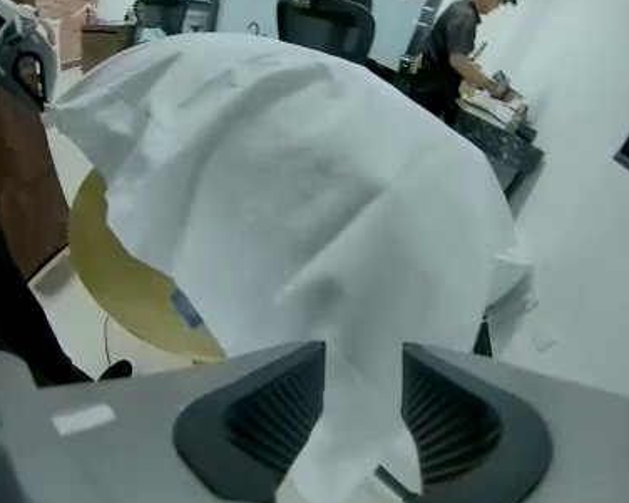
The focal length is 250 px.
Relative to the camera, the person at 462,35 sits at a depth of 892 millimeters.
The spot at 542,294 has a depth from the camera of 741 millimeters.
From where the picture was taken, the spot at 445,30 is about 957 millimeters away.
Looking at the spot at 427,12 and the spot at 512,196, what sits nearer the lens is the spot at 512,196.
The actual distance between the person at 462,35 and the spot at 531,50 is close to 914 millimeters.
